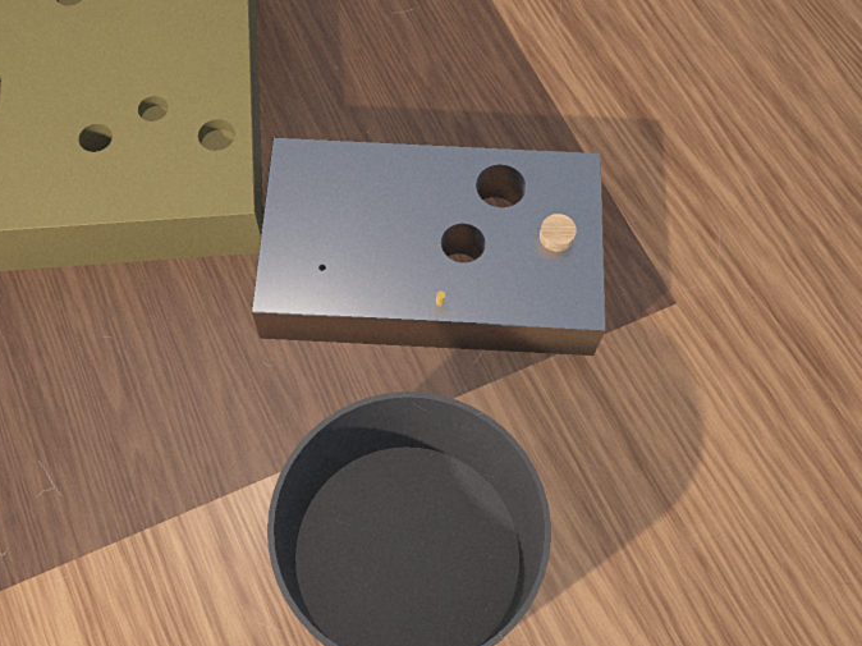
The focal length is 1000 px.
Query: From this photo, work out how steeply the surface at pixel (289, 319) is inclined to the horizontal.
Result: 88 degrees
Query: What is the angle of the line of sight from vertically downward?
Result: 24 degrees
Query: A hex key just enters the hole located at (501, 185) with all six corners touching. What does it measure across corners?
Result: 1 inch
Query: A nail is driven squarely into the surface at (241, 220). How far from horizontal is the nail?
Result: 1 degree
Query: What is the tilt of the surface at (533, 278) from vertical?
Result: 90 degrees
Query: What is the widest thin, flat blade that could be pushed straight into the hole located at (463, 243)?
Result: 1 inch
